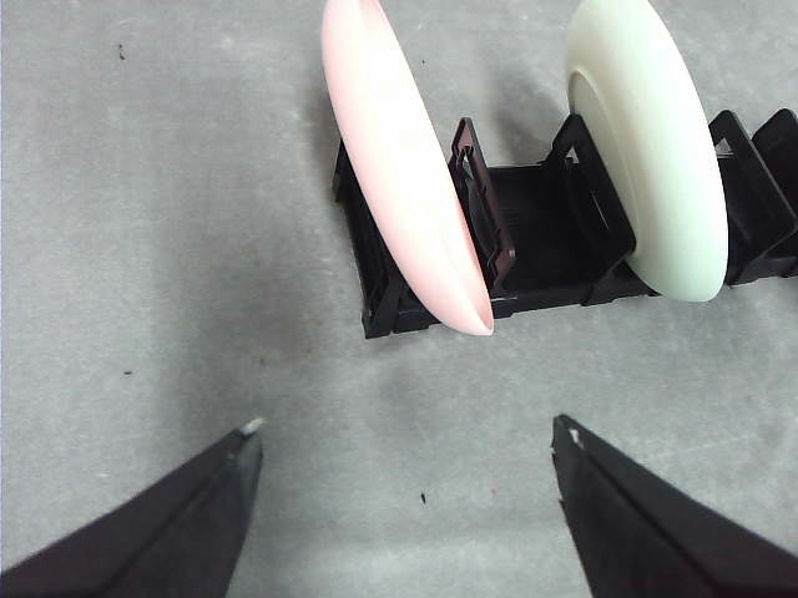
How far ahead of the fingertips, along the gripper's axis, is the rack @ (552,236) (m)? 0.305
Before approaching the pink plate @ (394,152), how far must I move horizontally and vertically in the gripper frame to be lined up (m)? left: 0.007, up: 0.046
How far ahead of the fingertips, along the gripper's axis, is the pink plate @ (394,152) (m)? 0.139
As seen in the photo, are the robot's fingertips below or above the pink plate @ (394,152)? Below
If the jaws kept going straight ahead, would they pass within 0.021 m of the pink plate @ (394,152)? No
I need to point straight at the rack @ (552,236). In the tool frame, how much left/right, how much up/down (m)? right: 0.106, down: 0.032
